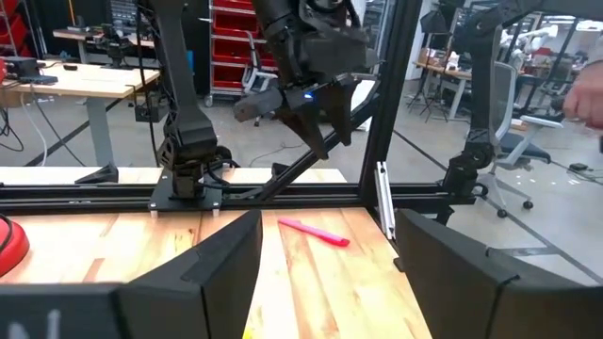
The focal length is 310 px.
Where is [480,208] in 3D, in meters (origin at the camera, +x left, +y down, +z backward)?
(-1.418, 0.293, -2.442)

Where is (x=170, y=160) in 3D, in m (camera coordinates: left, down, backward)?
(0.227, -0.020, -0.514)

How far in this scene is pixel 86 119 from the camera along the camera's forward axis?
3.104 meters

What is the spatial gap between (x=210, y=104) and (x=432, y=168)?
289.5 cm

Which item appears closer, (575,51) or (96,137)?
(96,137)

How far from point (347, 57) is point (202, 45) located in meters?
3.798

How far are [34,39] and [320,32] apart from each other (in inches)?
185.68

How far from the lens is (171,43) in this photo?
0.475 metres

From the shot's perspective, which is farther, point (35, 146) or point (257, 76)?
point (257, 76)

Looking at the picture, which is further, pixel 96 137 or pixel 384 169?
pixel 96 137

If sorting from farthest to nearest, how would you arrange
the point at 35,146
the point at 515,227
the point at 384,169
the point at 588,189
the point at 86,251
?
1. the point at 588,189
2. the point at 35,146
3. the point at 515,227
4. the point at 384,169
5. the point at 86,251

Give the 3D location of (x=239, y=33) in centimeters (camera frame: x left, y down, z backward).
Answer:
(78.2, -168.9, -369.4)

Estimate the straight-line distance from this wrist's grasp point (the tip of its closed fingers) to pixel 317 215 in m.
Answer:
0.503

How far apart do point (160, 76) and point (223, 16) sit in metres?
3.567

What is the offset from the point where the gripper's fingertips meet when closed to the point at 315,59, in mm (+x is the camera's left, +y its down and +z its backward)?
(-1, -132, -195)

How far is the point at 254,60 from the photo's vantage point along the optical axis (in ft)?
12.456

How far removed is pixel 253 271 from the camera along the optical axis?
9.2cm

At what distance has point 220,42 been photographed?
12.177ft

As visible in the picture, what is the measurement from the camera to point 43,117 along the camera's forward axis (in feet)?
9.485

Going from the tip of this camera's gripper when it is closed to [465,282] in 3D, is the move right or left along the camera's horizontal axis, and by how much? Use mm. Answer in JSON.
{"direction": "right", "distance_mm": 26}

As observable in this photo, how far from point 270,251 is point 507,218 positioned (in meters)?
2.466

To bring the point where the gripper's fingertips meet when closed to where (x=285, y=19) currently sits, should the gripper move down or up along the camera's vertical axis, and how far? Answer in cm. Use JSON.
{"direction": "up", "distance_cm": 17.2}

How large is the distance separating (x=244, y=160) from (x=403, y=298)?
2453 millimetres

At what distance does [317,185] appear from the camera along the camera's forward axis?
679 millimetres

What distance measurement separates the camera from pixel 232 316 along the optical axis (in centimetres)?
7.5

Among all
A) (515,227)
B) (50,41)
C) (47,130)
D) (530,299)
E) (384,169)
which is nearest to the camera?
(530,299)

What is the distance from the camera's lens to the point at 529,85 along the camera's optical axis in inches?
155.65
